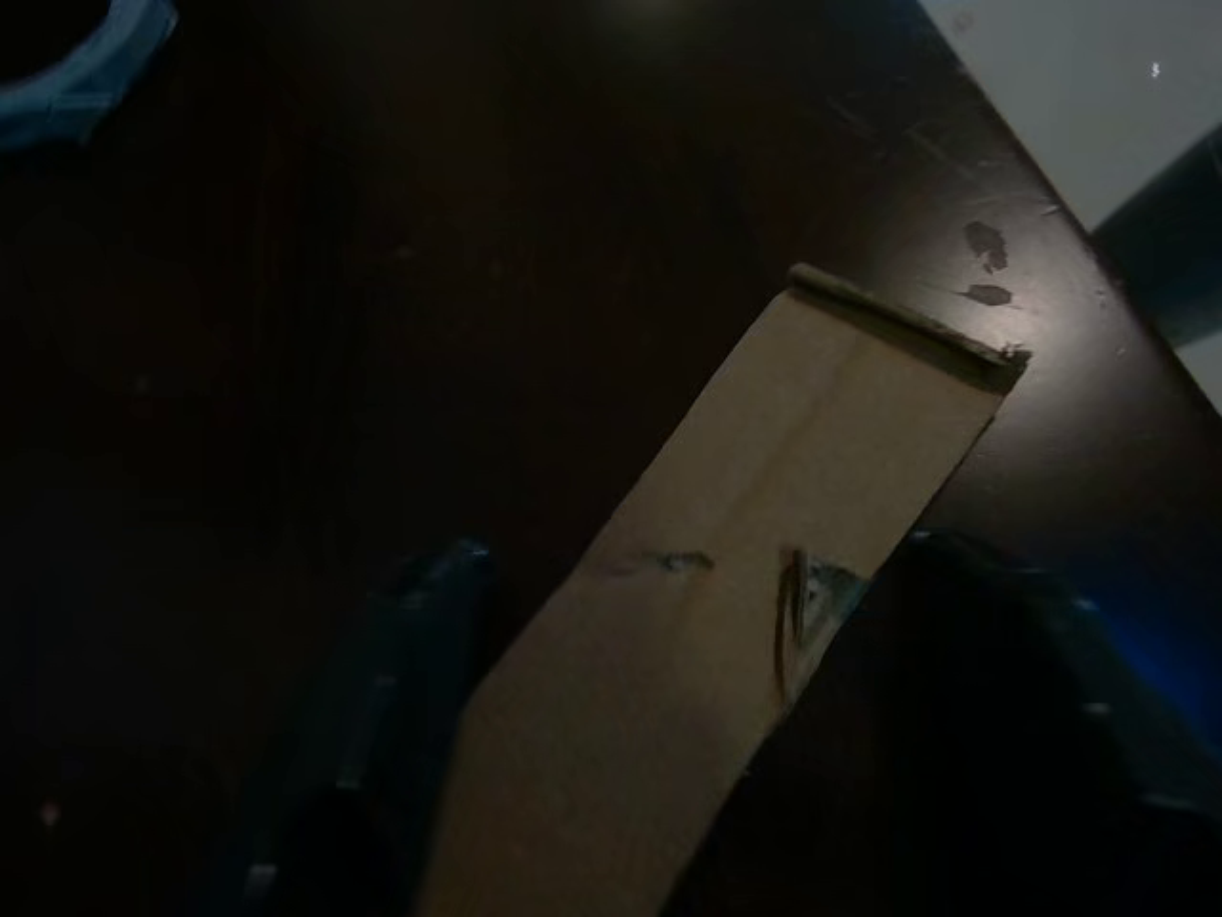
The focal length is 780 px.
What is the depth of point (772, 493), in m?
0.107
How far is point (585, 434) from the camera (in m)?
0.120
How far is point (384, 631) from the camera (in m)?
0.077
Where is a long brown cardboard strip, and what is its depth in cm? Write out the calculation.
Location: (613, 730)
Opposite edges: (585, 557), (793, 696)
Apparent size = √((793 - 585)² + (696 - 557)²) = 250 px
Physical size ≈ 3.3 cm
Distance = focal length · physical size / apparent size = 780 · 3.3 / 250 = 10.3 cm
